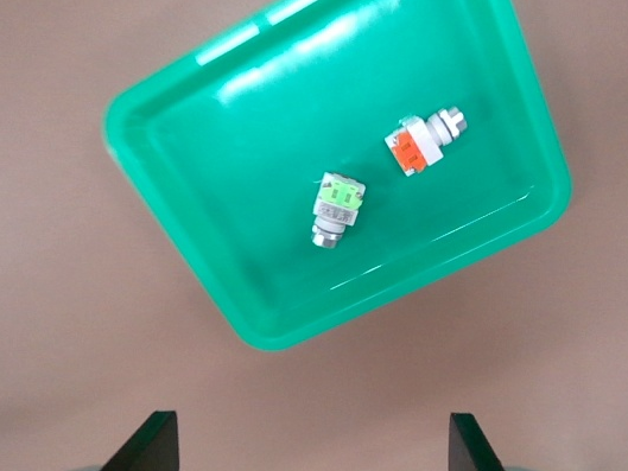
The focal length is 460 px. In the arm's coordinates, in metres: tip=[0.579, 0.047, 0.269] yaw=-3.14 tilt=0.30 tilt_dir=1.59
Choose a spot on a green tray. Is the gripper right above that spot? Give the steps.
Green tray: at (226, 140)
Where the gripper would land: (329, 210)
Gap right in the picture ≈ -0.088 m
Gap up in the picture ≈ 0.058 m
Picture right, in the arm's axes = (cos(yaw), sin(yaw)) = (cos(-3.14), sin(-3.14)) = (-1.000, -0.002)
Picture up, in the arm's axes = (-sin(yaw), cos(yaw)) = (0.002, -1.000)
Move = gap right · picture right + gap up · picture up = -0.088 · (-1.000, -0.002) + 0.058 · (0.002, -1.000) = (0.088, -0.058) m
New position = tip + move = (0.579, 0.047) + (0.088, -0.058) = (0.667, -0.011) m
Length of the move = √(0.088² + (-0.058)²) = 0.105 m
Lined up (within 0.02 m)? 0.105 ≥ 0.02, so no
